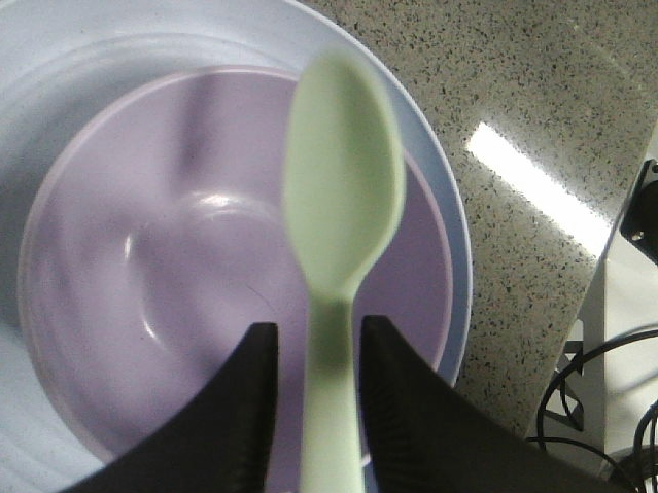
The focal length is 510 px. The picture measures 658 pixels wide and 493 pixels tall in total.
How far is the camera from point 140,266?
0.180 meters

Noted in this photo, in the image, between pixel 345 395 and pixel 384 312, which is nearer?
pixel 345 395

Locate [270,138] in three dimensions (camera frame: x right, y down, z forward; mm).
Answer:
(-21, -39, 181)

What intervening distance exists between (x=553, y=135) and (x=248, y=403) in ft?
0.802

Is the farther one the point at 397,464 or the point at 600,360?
the point at 600,360

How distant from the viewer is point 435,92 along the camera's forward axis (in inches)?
9.65

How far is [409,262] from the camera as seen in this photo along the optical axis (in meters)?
0.177

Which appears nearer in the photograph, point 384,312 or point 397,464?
point 397,464

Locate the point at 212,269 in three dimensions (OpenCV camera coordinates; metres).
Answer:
(-0.044, 0.009, 0.189)

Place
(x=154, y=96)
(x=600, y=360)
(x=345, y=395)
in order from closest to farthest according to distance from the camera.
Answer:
(x=345, y=395)
(x=154, y=96)
(x=600, y=360)

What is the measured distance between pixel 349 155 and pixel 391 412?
7.1 centimetres

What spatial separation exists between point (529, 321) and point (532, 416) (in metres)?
0.043

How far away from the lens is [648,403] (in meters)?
0.426

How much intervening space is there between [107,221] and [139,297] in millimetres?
30

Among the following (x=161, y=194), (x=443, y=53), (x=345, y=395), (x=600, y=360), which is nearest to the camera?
(x=345, y=395)

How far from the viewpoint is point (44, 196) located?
0.132 meters

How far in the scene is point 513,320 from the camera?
9.65 inches

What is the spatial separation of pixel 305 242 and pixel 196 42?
11.0cm

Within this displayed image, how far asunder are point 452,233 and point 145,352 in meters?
0.128

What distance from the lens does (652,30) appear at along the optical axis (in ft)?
1.016

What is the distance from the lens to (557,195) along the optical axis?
265 mm

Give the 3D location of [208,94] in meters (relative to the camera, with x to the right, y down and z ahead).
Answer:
(-0.038, -0.049, 0.159)

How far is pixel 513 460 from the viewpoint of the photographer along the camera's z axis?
67 millimetres
